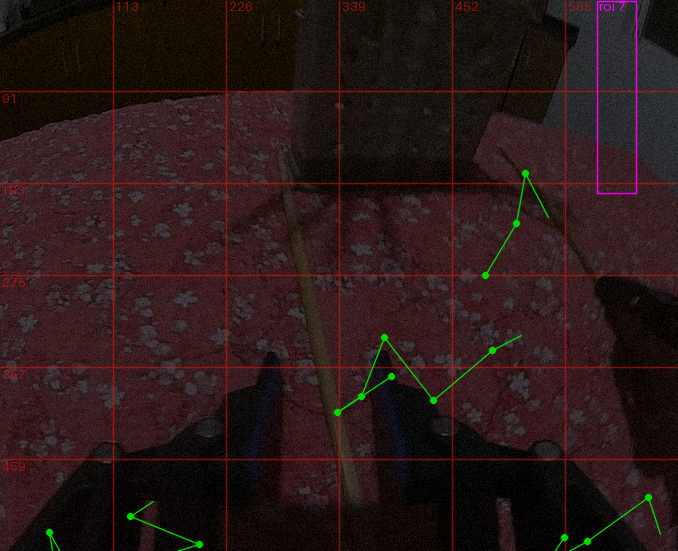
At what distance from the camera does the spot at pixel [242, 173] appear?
About 21.9cm.
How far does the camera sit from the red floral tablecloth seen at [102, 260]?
15.6cm or so.
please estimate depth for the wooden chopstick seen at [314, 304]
About 15.8cm.
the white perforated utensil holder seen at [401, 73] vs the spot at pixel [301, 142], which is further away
The spot at pixel [301, 142] is the farther one.
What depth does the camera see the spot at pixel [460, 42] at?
Somewhere near 15.3cm.
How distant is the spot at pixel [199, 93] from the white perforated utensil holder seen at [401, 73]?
~125.1cm
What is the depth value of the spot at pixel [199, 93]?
The spot at pixel [199, 93] sits about 111.6cm away.
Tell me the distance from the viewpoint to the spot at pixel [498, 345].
About 15.5cm from the camera.
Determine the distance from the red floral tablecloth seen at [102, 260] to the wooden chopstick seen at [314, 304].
11.9cm
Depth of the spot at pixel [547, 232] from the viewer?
Maybe 22.5cm.
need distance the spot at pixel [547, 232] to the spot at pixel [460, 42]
They're about 14.9cm apart.
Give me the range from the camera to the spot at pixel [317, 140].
Somewhere near 18.9cm.
